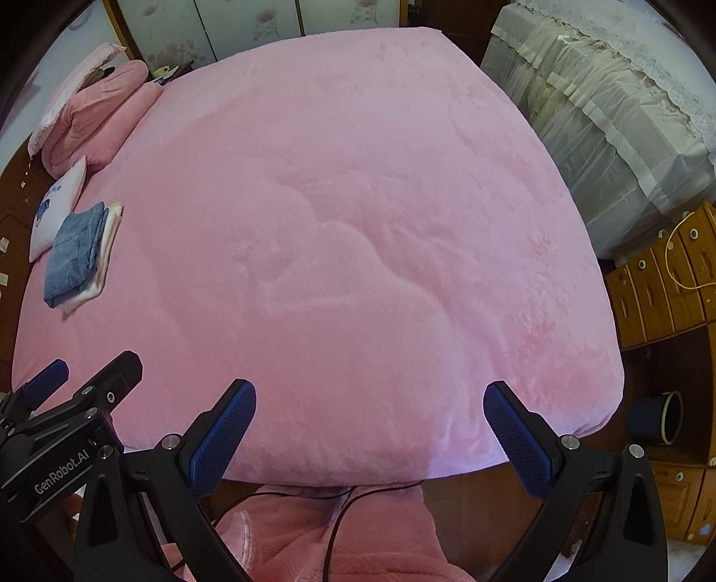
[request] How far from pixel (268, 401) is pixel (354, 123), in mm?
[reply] Approx. 617 millimeters
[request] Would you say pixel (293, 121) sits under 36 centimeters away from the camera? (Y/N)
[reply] N
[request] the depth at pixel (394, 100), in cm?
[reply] Approx. 57.6 centimeters
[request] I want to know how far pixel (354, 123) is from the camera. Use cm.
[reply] Approx. 55.1 centimeters
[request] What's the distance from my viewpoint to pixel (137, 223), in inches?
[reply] Approx. 19.9 inches
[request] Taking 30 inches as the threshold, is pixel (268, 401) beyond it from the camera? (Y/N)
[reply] N
